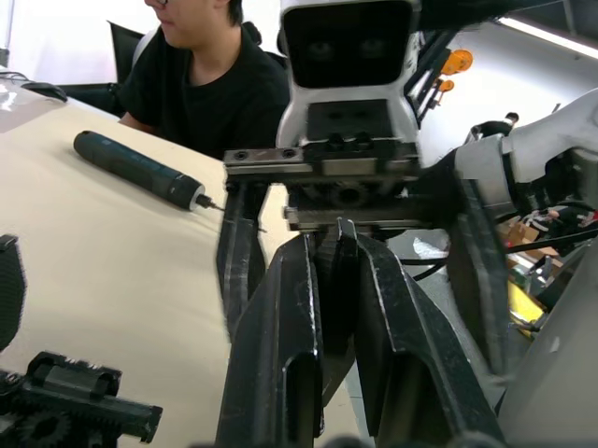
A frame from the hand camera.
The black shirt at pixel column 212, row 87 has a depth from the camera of 0.838 m.
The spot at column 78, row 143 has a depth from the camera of 0.468 m.
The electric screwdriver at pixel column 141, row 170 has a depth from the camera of 0.462 m.
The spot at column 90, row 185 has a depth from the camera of 0.422 m.
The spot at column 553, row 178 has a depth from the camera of 0.240 m.
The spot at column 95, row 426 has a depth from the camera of 0.145 m.
